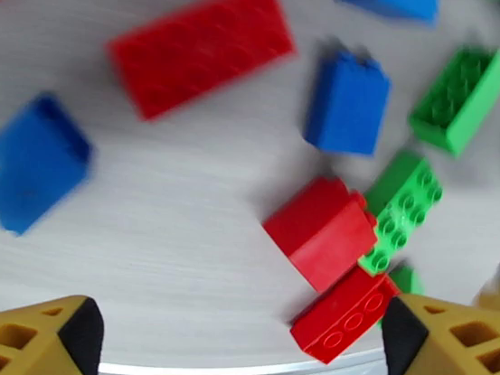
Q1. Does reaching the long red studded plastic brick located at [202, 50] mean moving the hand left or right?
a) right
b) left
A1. b

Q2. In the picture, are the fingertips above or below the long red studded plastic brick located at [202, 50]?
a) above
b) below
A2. b

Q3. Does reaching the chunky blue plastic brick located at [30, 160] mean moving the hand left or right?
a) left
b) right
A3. a

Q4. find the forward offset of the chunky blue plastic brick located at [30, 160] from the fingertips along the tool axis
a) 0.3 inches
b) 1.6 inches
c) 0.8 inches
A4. b

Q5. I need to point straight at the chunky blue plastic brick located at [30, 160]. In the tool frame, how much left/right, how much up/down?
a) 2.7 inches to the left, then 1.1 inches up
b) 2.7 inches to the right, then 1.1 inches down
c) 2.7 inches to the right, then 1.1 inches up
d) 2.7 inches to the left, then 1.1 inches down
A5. a

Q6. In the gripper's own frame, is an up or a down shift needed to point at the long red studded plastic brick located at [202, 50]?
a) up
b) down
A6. a

